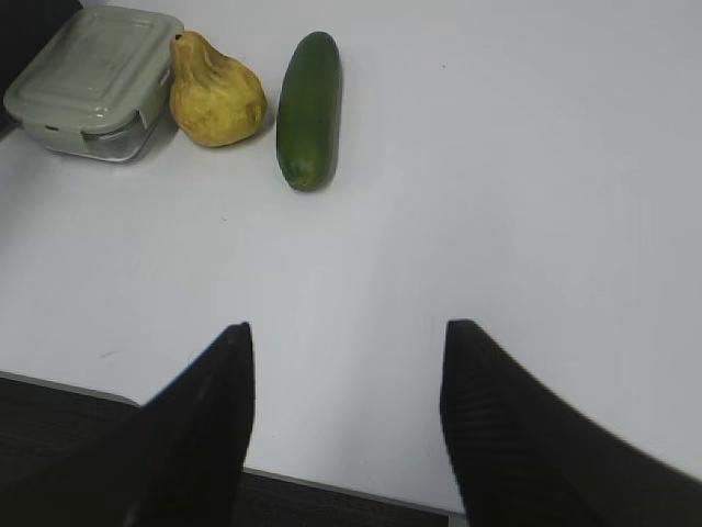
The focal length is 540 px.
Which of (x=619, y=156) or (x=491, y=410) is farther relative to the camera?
(x=619, y=156)

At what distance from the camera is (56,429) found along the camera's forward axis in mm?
320

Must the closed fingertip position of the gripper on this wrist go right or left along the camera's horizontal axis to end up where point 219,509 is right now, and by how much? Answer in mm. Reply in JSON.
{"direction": "left", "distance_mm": 21}

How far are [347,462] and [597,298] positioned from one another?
20.6 cm

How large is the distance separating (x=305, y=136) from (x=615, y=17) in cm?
38.5

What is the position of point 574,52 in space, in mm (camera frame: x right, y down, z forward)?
(217, -188, 534)

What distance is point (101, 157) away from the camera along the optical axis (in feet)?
1.346

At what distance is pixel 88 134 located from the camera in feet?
1.264

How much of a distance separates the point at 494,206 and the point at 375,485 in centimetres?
22.4

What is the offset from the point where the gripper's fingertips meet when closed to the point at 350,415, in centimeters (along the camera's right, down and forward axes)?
(-0.1, 7.9, 20.7)

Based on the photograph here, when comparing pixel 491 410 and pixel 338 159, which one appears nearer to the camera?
pixel 491 410

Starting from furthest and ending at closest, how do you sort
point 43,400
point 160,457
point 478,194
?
1. point 478,194
2. point 43,400
3. point 160,457

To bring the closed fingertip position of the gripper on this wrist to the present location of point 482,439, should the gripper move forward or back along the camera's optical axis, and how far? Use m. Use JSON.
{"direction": "back", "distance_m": 0.027}

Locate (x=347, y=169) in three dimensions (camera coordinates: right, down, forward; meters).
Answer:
(-0.005, -0.060, 0.440)

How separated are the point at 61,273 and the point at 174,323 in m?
0.092

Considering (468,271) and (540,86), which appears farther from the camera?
(540,86)

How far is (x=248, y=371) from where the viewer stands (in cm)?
11.0

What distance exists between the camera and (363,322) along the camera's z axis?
36.3 cm

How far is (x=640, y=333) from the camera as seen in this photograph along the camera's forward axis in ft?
1.193

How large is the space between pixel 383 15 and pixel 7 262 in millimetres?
410

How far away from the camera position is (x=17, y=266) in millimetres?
380

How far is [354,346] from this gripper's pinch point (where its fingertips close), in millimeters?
236

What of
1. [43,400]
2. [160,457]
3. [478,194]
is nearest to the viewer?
[160,457]

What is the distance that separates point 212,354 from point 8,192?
40.2cm

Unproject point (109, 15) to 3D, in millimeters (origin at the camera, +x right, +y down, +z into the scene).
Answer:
(-200, -187, 445)

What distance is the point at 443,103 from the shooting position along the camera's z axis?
48.7cm

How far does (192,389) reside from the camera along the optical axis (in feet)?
0.289
